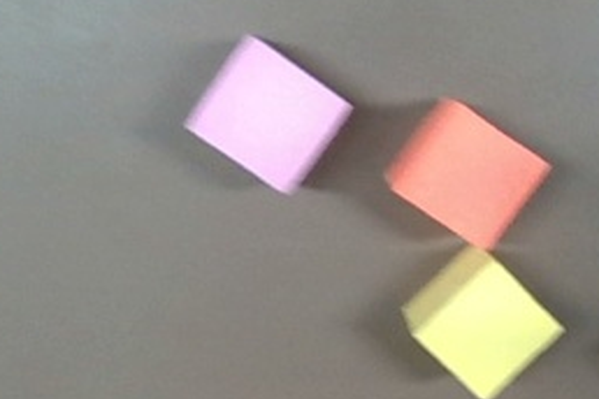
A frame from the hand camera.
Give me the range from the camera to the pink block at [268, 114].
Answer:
~0.476 m
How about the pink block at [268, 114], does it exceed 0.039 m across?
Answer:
Yep
